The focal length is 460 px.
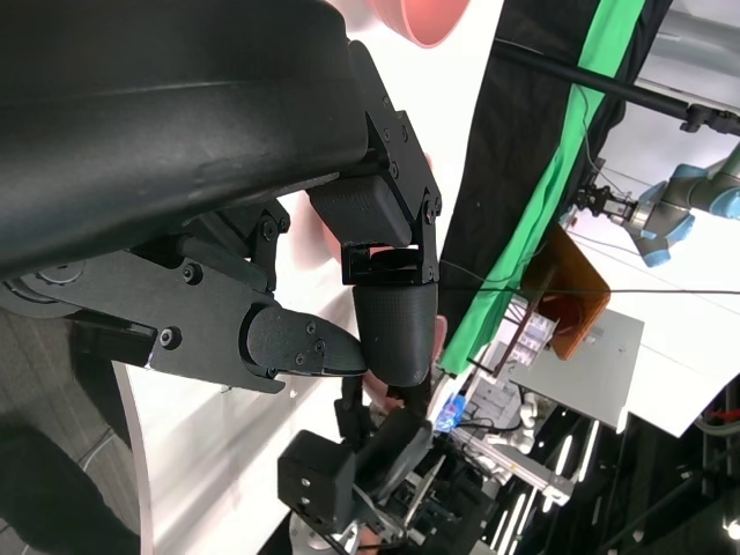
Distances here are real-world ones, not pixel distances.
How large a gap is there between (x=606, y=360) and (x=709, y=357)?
911 millimetres

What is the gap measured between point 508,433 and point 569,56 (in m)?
2.461

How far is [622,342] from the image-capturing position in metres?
1.618

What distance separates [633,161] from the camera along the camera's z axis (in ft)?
6.125

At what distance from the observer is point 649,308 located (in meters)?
2.104

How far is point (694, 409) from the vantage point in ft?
7.366

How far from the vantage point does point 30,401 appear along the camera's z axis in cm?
102.9

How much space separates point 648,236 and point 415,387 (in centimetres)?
122.7

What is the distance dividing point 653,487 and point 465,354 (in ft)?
16.141

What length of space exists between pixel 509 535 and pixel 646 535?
1.369 m

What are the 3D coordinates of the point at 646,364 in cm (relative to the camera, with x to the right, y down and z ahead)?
(134.3, 43.2, 225.6)

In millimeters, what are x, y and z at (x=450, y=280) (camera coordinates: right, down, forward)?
(173, 6, 1070)

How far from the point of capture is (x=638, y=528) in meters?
4.601

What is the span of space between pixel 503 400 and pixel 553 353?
162.66 inches

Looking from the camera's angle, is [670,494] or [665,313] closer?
[665,313]

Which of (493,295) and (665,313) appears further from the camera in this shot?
(665,313)

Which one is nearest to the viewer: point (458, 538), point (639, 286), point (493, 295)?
point (493, 295)

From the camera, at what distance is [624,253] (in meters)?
2.026

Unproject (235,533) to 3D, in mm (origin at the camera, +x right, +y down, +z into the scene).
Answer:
(-164, 298, 529)

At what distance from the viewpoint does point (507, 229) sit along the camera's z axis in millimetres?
940

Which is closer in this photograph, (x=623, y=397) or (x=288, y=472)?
(x=288, y=472)

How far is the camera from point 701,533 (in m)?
3.952

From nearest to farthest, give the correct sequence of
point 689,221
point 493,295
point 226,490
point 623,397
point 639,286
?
point 226,490 < point 493,295 < point 689,221 < point 623,397 < point 639,286
